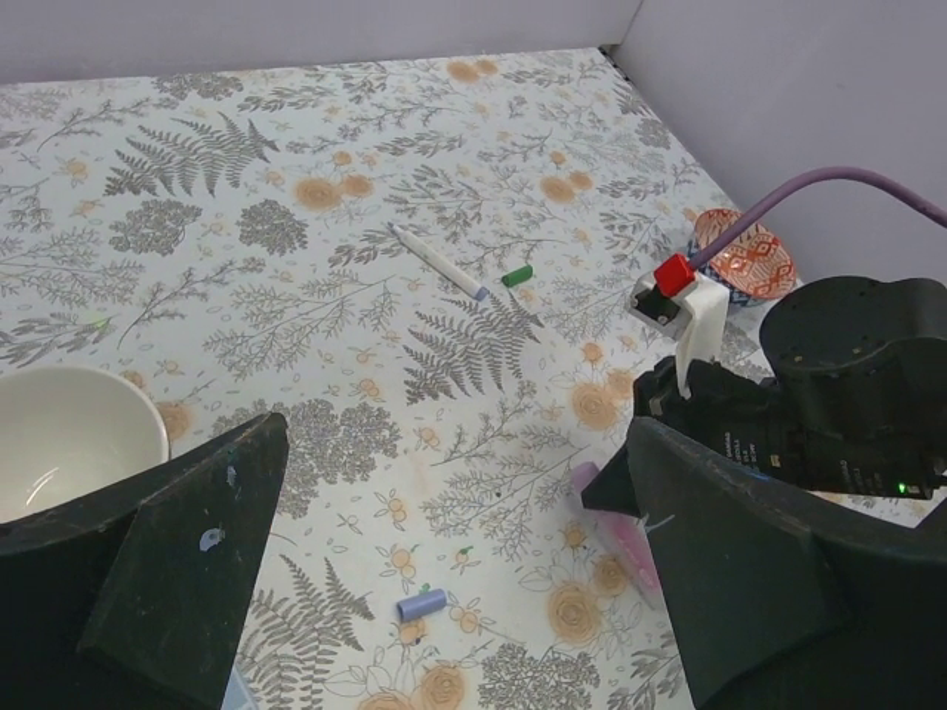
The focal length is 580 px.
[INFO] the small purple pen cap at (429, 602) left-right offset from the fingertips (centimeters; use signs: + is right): -2.0
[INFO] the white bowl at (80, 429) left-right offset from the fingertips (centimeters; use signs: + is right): -21.8
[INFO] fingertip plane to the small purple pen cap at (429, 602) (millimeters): 36
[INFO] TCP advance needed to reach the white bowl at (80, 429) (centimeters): 9.7
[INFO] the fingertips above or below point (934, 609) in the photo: above
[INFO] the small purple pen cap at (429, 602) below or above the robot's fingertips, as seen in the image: below
